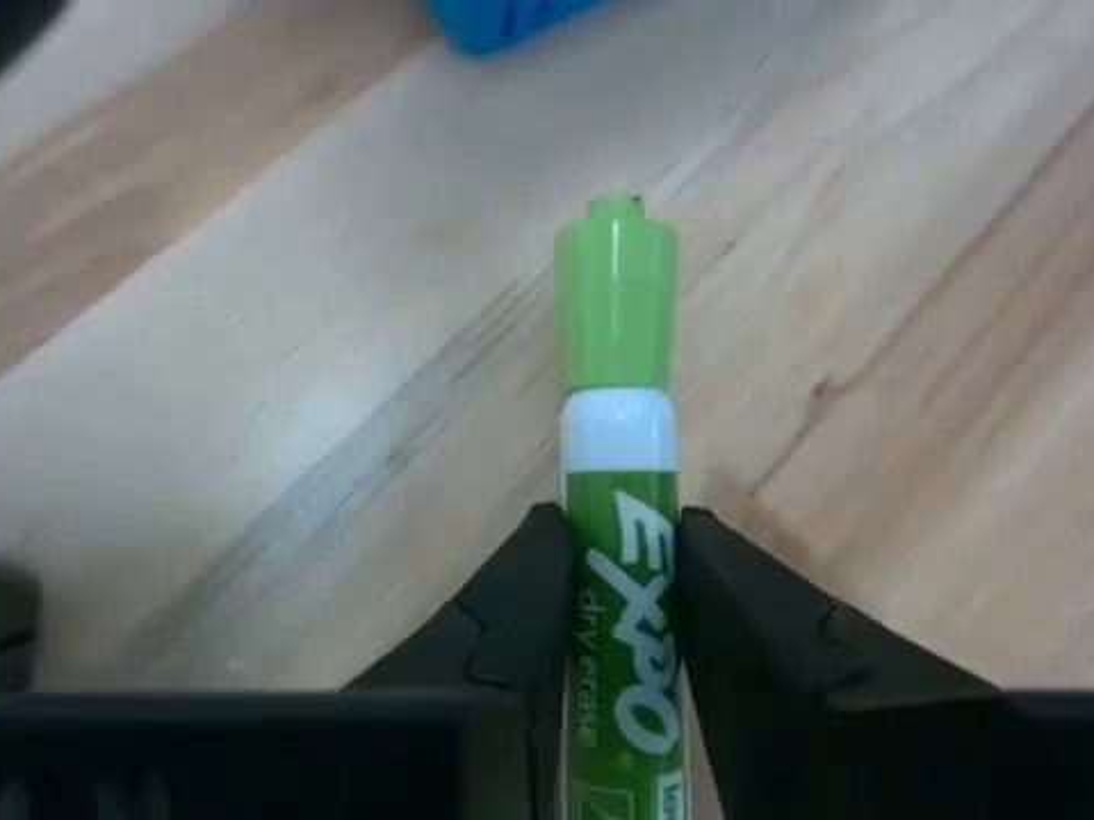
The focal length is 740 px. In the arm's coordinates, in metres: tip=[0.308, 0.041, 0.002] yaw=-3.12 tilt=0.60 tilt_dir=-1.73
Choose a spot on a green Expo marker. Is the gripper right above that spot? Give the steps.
Green Expo marker: pixel (618, 456)
Going straight down, the gripper lands at: (626, 545)
Error right in the picture: about -0.003 m
Error up in the picture: about 0.011 m
Picture right, in the arm's axes = (cos(yaw), sin(yaw)) = (cos(-3.12), sin(-3.12)) = (-1.000, -0.022)
Picture up, in the arm's axes = (-sin(yaw), cos(yaw)) = (0.022, -1.000)
Move = error right * picture right + error up * picture up = -0.003 * (-1.000, -0.022) + 0.011 * (0.022, -1.000) = (0.003, -0.011) m
Goal = tip + move = (0.308, 0.041) + (0.003, -0.011) = (0.311, 0.030) m
Distance to move = sqrt(0.003^2 + (-0.011)^2) = 0.011 m
Lined up (within 0.02 m)? 0.011 < 0.02, so yes
